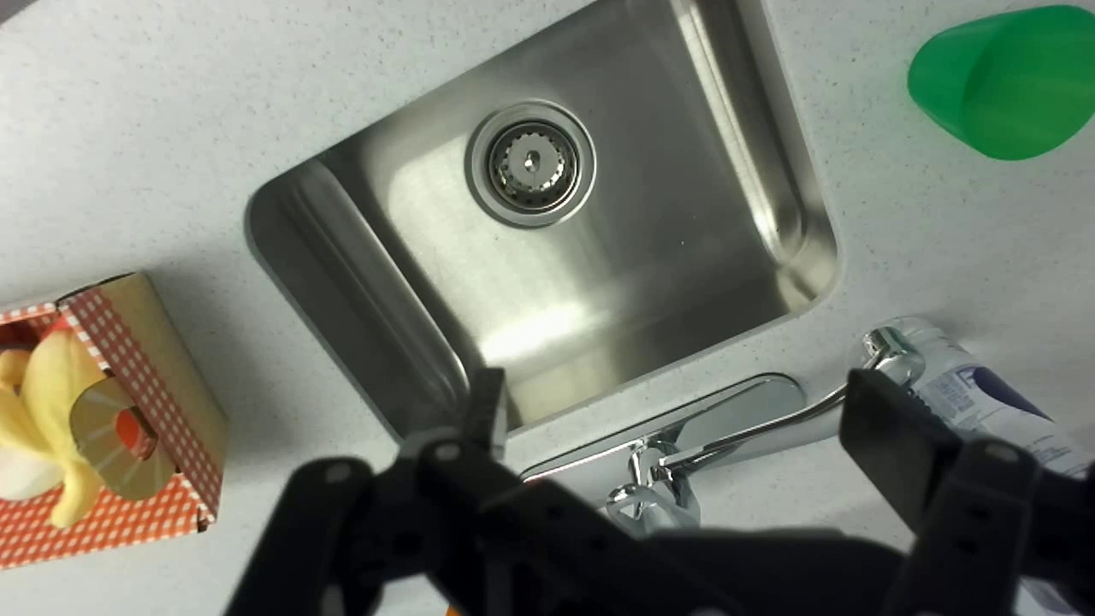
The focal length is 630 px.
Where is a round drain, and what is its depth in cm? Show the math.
Position in the image: (530, 152)
Edge pixels: (468, 164), (594, 164)
Span in pixels = 594 − 468 = 126 px
Real span ≈ 11.9 cm
Distance = focal length × real span / span in pixels = 630 × 11.9 / 126 = 59.5 cm
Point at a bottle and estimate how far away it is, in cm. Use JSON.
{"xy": [960, 387], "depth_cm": 41.1}
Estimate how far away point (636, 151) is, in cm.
57.9
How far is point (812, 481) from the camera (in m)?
0.553
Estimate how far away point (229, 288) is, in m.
0.464
